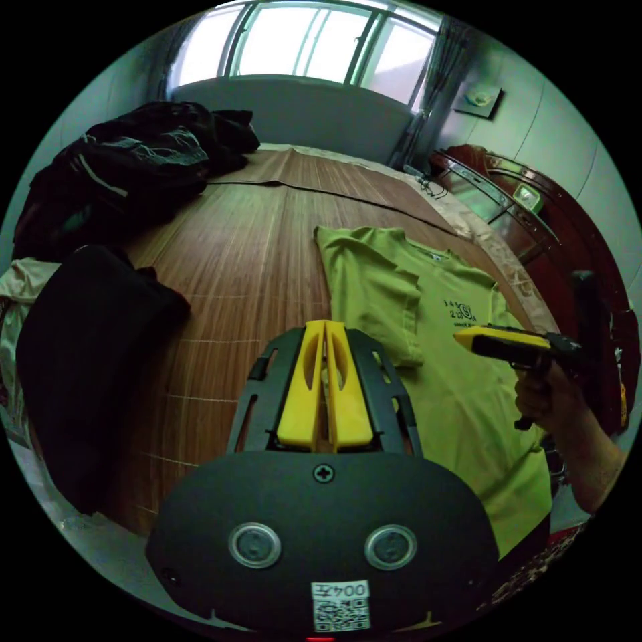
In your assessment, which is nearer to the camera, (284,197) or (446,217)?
(284,197)

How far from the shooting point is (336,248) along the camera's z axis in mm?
395

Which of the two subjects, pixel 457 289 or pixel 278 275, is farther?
pixel 457 289

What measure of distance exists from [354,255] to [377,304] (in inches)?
5.30

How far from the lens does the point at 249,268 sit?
0.339m

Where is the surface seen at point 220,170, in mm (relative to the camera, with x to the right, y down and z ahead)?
(-431, -659, 562)

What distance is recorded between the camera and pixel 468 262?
2.106 ft

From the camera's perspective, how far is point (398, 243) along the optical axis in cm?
50.8

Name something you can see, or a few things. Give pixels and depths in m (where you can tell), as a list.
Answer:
- t-shirt [461,400]: 0.286 m
- mat [247,241]: 0.380 m
- black folded garment [87,354]

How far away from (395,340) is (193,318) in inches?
13.45

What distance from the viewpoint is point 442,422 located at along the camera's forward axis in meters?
0.260

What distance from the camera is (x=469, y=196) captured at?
1909mm

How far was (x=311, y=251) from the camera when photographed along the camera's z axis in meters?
0.404

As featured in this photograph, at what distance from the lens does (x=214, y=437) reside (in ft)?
0.620

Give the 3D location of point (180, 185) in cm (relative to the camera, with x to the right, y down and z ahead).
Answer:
(-41.3, -41.1, 35.7)

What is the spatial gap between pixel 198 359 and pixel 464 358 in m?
0.500

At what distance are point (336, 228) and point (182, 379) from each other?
1.627 feet

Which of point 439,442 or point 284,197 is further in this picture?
point 284,197
